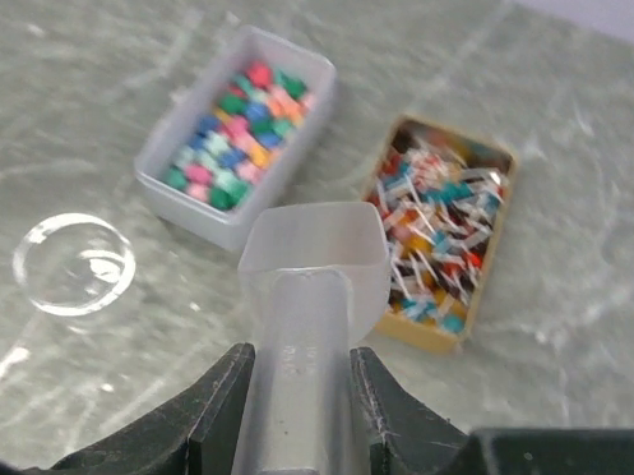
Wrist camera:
the light grey bin @ 255,45 width, estimated (millimetres): 121
the light grey bin @ 255,45 distance from viewpoint (millimetres): 536
approx. length of the light grey bin @ 255,45 (millimetres): 204
